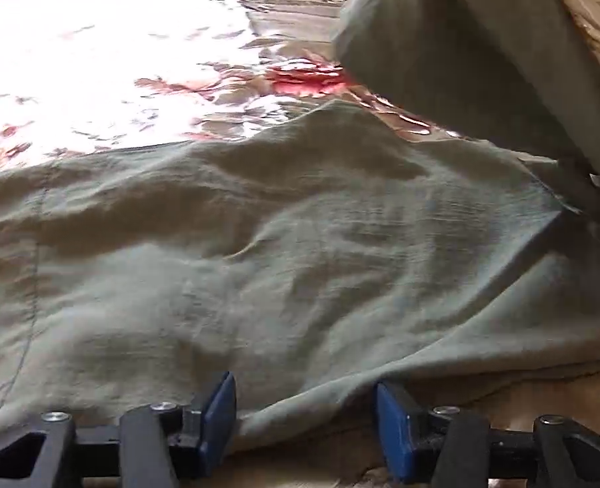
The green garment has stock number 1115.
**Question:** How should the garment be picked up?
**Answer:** Pinch a raised fold or edge of the fabric and lift it gently so the cloth underneath isn't caught.

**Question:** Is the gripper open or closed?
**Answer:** It is open.

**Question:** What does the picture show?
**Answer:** A gripper with blue-tipped fingers is over a wrinkled olive-green garment lying on a shiny bedspread with red floral patterns.

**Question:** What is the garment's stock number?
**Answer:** 1115

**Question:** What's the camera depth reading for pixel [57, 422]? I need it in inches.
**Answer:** 3.4 in

